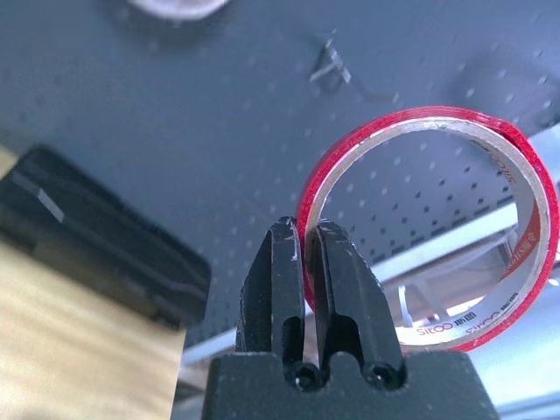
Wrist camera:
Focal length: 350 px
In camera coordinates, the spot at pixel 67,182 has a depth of 27.9 cm.
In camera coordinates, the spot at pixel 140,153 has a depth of 29.5 cm.
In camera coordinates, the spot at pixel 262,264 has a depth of 9.7 cm.
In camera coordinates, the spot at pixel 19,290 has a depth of 24.0 cm.
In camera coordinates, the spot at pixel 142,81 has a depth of 25.6 cm.
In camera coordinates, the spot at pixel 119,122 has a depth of 27.6 cm.
